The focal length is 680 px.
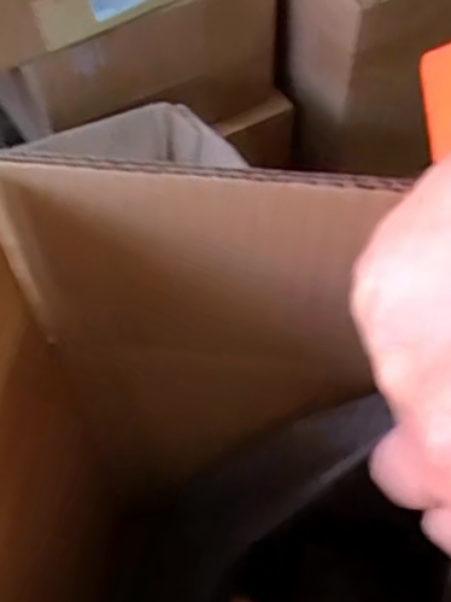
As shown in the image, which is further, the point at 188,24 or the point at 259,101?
the point at 259,101

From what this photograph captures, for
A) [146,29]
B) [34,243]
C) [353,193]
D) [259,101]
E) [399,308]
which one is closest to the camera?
[399,308]

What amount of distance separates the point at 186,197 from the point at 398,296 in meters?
0.071

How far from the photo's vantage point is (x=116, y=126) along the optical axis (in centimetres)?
57.3

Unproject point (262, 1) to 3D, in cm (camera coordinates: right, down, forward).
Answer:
(3.4, -27.4, 60.8)

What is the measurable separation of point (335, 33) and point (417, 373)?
528mm

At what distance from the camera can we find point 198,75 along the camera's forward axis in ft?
2.044

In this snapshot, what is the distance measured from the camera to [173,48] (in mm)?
599

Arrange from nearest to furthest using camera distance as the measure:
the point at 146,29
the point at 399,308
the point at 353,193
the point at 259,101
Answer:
the point at 399,308
the point at 353,193
the point at 146,29
the point at 259,101

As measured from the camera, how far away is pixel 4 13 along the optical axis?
1.679ft

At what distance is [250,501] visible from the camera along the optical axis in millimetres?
319

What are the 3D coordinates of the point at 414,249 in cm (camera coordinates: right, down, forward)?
(4.0, -1.1, 14.7)

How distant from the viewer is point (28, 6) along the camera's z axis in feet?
1.690

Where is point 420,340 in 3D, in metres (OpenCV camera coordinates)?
(0.041, 0.008, 0.145)

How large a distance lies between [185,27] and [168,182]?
450 mm

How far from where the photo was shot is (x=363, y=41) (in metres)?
0.591

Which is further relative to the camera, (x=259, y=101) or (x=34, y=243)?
(x=259, y=101)

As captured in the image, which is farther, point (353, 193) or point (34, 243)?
point (34, 243)

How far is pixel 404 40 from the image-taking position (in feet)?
1.963

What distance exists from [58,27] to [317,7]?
9.19 inches

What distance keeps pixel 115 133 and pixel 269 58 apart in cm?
17.8

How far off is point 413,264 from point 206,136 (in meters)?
0.451

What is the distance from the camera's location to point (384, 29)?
582mm
